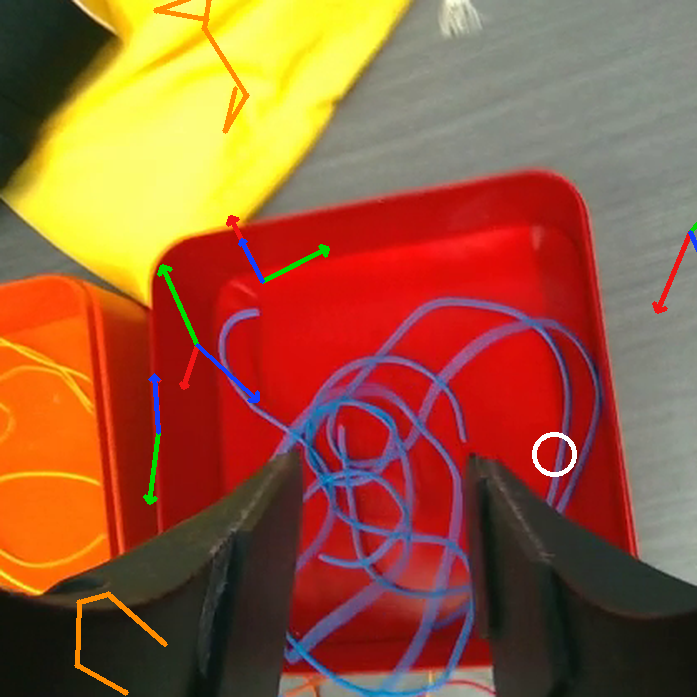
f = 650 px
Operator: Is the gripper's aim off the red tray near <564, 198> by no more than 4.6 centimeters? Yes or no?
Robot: No.
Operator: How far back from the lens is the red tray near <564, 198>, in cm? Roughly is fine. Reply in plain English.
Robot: The red tray near <564, 198> sits 26 centimeters from the camera.
